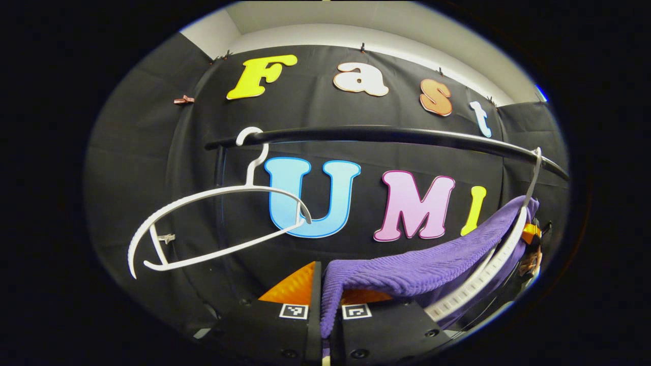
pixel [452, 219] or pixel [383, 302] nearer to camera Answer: Pixel [383, 302]
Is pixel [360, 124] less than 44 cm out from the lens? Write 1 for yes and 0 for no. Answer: 0
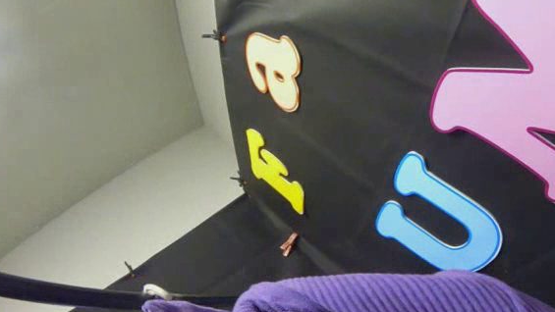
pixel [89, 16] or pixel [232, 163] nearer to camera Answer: Pixel [89, 16]
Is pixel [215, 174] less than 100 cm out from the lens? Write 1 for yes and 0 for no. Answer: 0
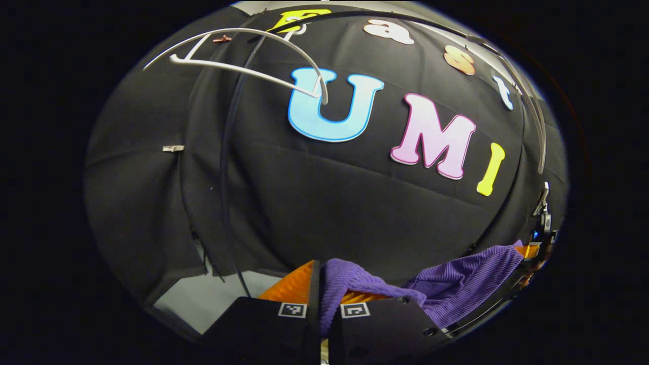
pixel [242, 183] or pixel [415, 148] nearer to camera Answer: Pixel [415, 148]
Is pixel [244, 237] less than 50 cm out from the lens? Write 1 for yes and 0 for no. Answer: 0
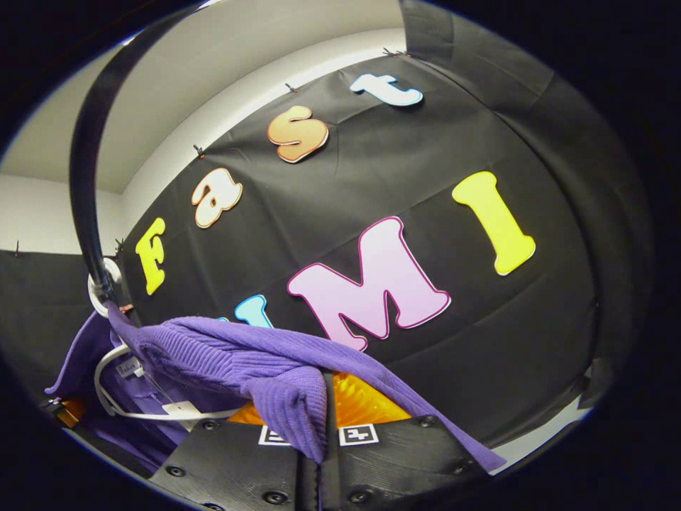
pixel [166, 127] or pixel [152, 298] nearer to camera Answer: Pixel [152, 298]
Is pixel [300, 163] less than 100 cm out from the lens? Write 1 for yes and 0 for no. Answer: 1
